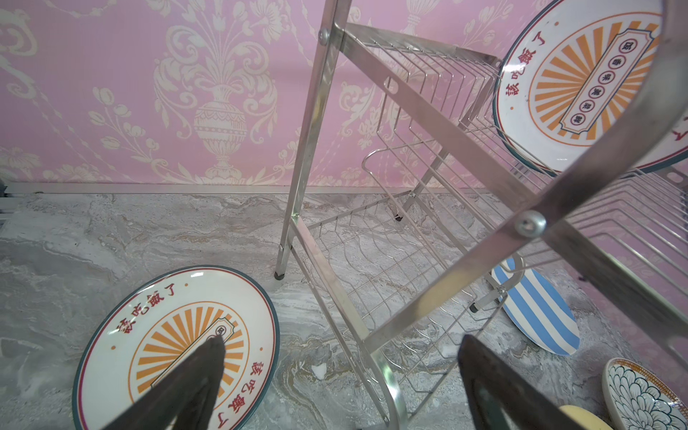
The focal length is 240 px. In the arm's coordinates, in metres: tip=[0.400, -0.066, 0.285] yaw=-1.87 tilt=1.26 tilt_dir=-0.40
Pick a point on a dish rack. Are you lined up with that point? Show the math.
Dish rack: pixel (397, 262)
Spot straight below the gripper: (268, 425)
Error right in the picture ≈ 0.208 m
Error up in the picture ≈ 0.247 m
Picture right, in the arm's axes = (cos(yaw), sin(yaw)) = (cos(-1.87), sin(-1.87)) = (-0.295, -0.956)
Picture up, in the arm's axes = (-sin(yaw), cos(yaw)) = (0.956, -0.295)
Move = error right × picture right + error up × picture up = 0.208 × (-0.295, -0.956) + 0.247 × (0.956, -0.295) = (0.175, -0.272) m
New position = tip + move = (0.400, -0.066) + (0.175, -0.272) = (0.575, -0.338) m
Distance to move = √(0.175² + (-0.272)²) = 0.323 m
Lined up (within 0.02 m)? 0.323 ≥ 0.02, so no
